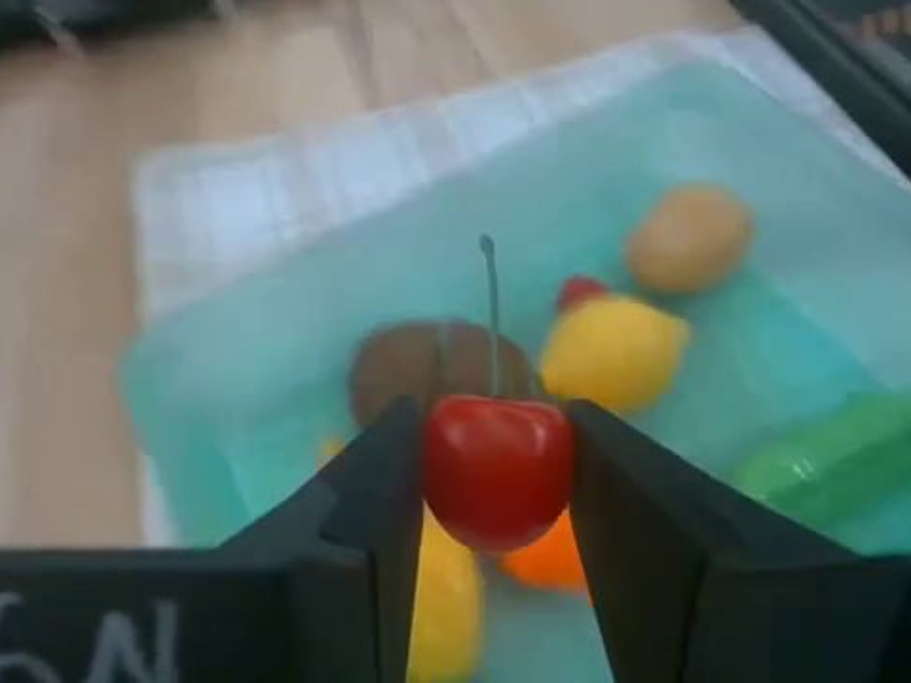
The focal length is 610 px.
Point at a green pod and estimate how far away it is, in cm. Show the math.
Position in the image: (856, 458)
Edge pixels: (829, 415), (878, 505)
Apparent span = √((878 - 829)² + (505 - 415)²) = 102 px
Physical span ≈ 3.2 cm
Distance from the camera = focal length · physical span / apparent span = 610 · 3.2 / 102 = 19.1 cm
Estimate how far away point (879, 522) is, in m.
0.209
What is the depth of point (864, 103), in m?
0.302
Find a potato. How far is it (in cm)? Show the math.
Position in the image: (687, 245)
Edge pixels: (651, 287), (730, 194)
Apparent span = √((730 - 651)² + (287 - 194)²) = 122 px
Physical span ≈ 4.7 cm
Distance from the camera = focal length · physical span / apparent span = 610 · 4.7 / 122 = 23.5 cm
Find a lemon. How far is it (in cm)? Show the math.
Position in the image: (615, 342)
Edge pixels: (551, 330), (673, 377)
Apparent span = √((673 - 551)² + (377 - 330)²) = 131 px
Physical span ≈ 4.6 cm
Distance from the camera = focal length · physical span / apparent span = 610 · 4.6 / 131 = 21.4 cm
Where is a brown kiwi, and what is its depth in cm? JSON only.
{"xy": [401, 367], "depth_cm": 20.7}
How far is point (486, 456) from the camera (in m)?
0.088
